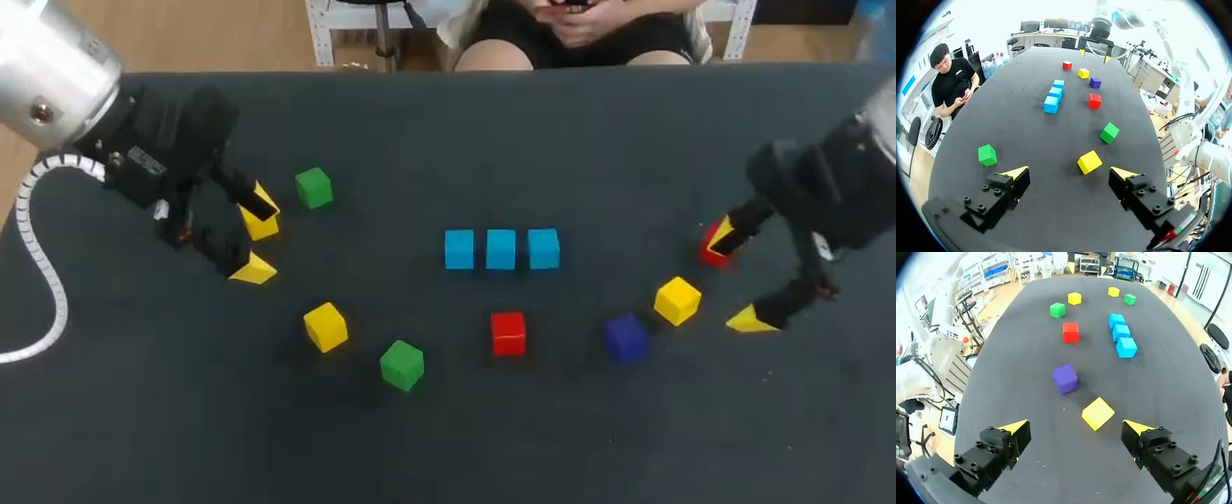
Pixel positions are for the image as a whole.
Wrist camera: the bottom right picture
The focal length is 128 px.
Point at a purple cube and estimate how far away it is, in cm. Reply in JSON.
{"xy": [1065, 378], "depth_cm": 18.0}
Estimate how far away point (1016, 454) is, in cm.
7.0
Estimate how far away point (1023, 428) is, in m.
0.088
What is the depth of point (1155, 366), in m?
0.235
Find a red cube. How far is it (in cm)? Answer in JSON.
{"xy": [1070, 332], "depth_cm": 23.4}
